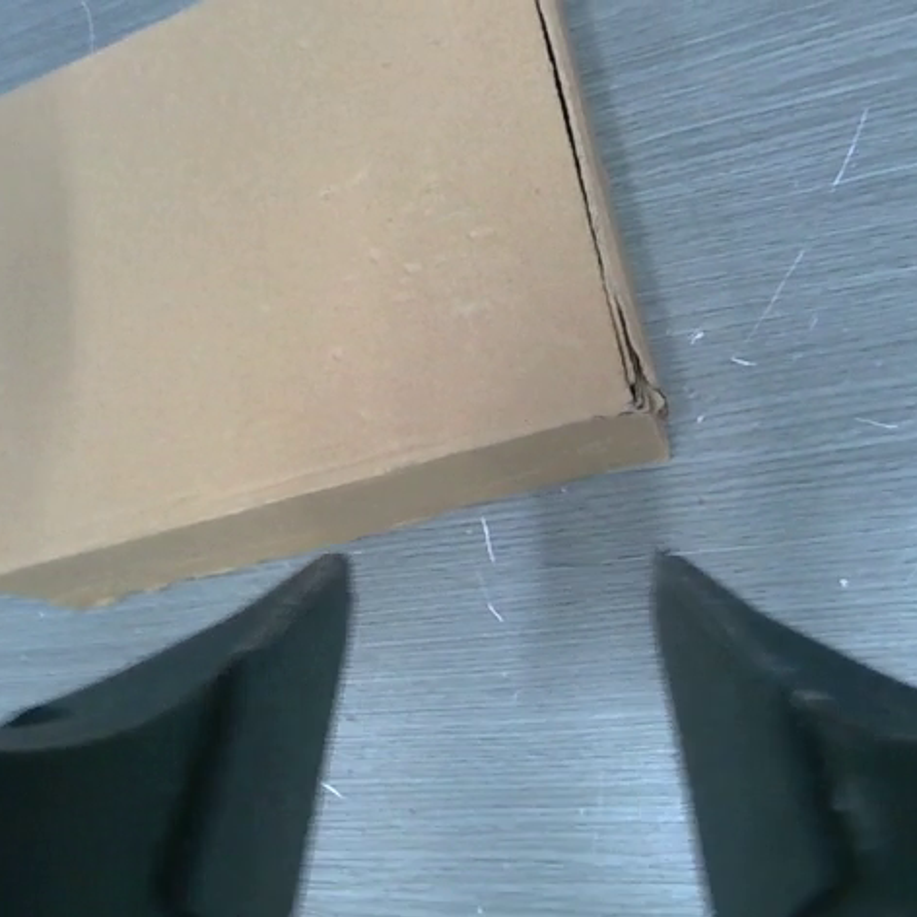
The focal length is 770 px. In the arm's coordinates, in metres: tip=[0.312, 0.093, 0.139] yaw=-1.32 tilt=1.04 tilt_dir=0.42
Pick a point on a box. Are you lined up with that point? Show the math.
Box: at (272, 272)
Spot straight below the gripper: (602, 573)
Error right in the image ~ -0.094 m
Error up in the image ~ 0.096 m
Image right, in the arm's axes = (cos(yaw), sin(yaw)) = (cos(-1.32), sin(-1.32)) = (0.248, -0.969)
Image up, in the arm's axes = (-sin(yaw), cos(yaw)) = (0.969, 0.248)
Move = error right * image right + error up * image up = -0.094 * (0.248, -0.969) + 0.096 * (0.969, 0.248) = (0.070, 0.115) m
New position = tip + move = (0.312, 0.093) + (0.070, 0.115) = (0.382, 0.208) m
Distance to move = sqrt(0.070**2 + 0.115**2) = 0.135 m
Lined up (within 0.02 m)? 0.135 >= 0.02, so no
